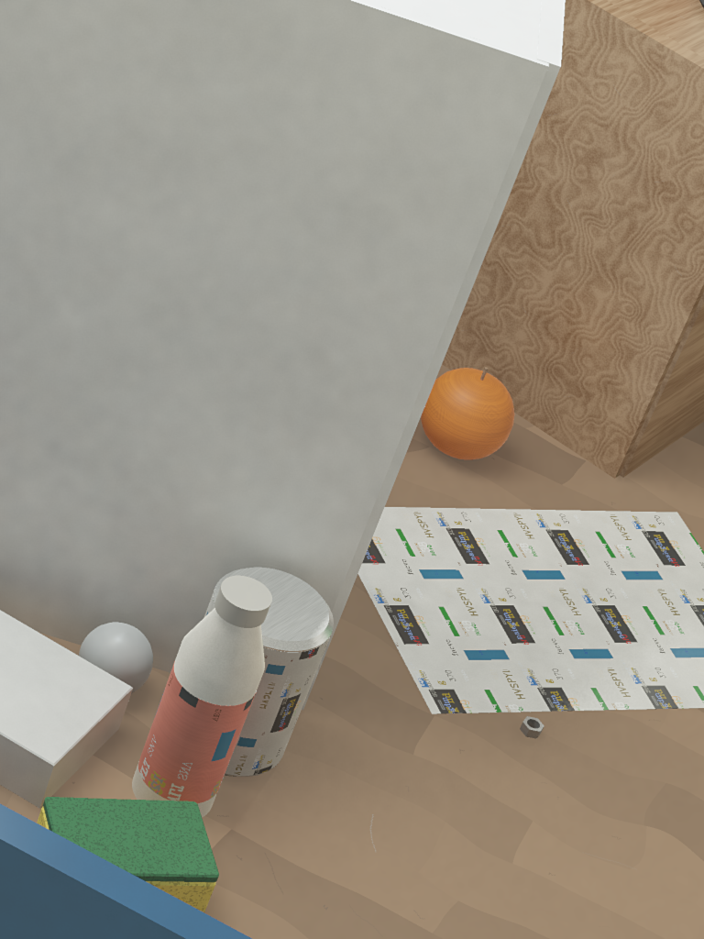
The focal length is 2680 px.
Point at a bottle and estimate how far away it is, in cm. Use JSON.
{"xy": [206, 699], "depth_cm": 151.2}
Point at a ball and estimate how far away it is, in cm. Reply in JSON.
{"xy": [119, 653], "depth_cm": 160.8}
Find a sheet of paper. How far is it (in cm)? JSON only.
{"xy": [542, 607], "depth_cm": 185.1}
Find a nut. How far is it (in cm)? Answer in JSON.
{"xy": [532, 727], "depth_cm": 174.0}
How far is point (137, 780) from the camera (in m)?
1.569
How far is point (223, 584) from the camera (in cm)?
149.9
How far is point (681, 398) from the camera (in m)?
2.027
